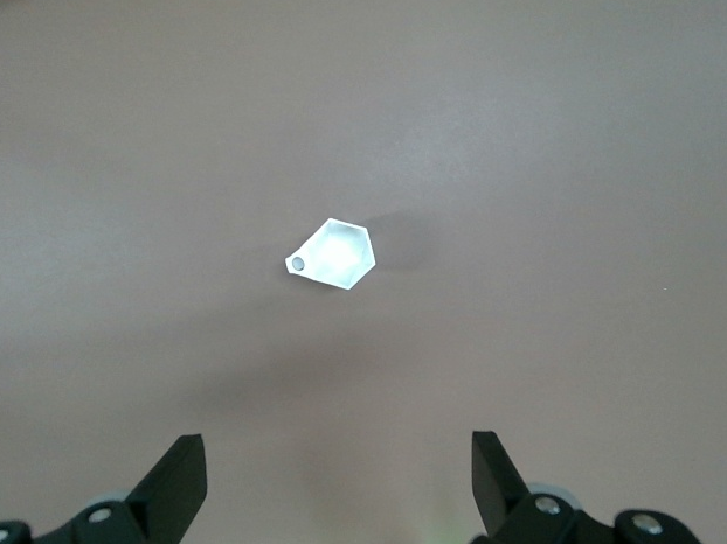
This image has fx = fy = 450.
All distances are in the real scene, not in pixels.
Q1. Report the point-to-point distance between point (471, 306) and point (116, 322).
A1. 20.3 inches.

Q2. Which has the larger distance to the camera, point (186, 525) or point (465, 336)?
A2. Point (465, 336).

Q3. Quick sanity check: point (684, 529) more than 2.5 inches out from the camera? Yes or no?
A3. Yes.

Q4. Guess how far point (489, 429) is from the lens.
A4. 25.8 inches.

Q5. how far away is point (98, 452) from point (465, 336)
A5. 23.0 inches.

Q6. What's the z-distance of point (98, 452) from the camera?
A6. 27.1 inches.

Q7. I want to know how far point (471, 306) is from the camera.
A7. 25.0 inches.

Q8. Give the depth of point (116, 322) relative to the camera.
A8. 26.0 inches.

